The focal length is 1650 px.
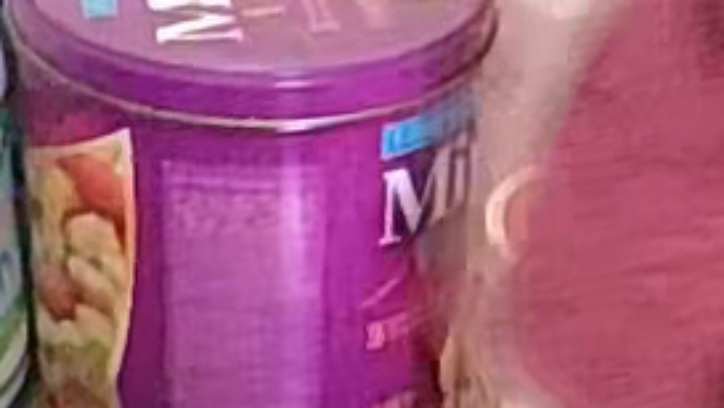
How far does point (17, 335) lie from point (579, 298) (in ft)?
0.72

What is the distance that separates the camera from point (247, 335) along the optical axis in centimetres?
50.3

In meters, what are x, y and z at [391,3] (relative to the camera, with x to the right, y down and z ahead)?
(0.009, -0.060, 0.497)

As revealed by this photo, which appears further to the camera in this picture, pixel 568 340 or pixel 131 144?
pixel 131 144

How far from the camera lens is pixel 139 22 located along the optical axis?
48.0 centimetres

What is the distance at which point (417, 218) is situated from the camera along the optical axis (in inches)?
19.80

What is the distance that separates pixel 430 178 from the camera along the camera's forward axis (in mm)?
503

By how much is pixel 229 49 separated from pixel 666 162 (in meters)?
0.14

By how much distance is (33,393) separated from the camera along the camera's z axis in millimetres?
565

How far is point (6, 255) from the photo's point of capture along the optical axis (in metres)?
0.53

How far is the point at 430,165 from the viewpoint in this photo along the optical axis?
1.640 ft

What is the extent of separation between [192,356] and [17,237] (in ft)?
0.28

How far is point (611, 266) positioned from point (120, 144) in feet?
0.50

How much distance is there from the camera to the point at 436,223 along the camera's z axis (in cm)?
51.2

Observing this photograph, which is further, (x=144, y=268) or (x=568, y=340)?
(x=144, y=268)

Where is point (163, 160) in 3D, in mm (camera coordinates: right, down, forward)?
(-58, -13, 476)

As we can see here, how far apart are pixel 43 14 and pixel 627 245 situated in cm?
18.9

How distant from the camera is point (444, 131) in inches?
19.63

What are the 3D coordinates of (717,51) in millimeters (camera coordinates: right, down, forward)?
(73, -32, 350)

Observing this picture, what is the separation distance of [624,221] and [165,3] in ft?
0.54
